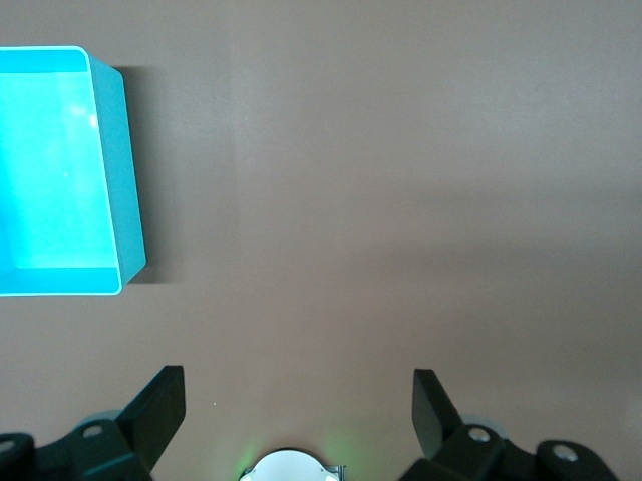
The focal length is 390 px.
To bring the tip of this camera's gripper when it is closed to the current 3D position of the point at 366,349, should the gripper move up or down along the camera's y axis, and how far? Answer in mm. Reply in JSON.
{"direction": "down", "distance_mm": 118}

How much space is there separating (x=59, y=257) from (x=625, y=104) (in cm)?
91.3

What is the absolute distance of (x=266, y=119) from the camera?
1.900 ft

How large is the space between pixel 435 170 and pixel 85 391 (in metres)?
0.715

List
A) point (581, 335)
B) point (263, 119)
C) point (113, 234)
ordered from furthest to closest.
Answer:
1. point (581, 335)
2. point (263, 119)
3. point (113, 234)

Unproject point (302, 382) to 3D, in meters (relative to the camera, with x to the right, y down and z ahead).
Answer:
(-0.038, 0.244, 0.687)

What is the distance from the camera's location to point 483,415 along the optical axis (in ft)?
2.310

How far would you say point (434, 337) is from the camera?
0.665m

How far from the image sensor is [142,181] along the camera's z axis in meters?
0.603

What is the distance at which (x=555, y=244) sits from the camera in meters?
0.625

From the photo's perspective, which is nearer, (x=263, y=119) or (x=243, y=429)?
(x=263, y=119)

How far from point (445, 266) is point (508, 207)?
0.435 feet

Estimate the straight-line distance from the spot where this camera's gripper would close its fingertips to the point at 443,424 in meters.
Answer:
0.068

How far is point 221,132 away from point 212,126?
0.052 feet

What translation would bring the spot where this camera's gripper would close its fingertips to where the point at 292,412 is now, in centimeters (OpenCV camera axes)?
(-4.7, 24.2, 53.8)

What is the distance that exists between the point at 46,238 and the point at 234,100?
0.382 metres

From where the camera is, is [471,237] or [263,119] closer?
[263,119]

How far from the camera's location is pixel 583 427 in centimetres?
71.0

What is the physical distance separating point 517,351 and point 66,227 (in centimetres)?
78.2

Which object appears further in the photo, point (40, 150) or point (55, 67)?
point (40, 150)

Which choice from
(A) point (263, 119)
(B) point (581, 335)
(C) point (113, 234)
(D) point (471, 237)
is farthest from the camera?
(B) point (581, 335)

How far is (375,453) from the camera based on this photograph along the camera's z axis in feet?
2.376

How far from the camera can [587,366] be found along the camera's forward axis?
26.74 inches

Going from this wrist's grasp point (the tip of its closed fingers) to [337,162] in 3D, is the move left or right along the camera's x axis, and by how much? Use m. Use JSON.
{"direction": "right", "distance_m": 0.031}

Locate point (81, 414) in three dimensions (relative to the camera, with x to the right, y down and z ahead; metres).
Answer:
(-0.443, 0.310, 0.704)

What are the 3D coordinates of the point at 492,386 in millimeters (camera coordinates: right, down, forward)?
(299, 253, 689)

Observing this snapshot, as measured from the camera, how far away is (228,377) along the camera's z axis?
0.685 meters
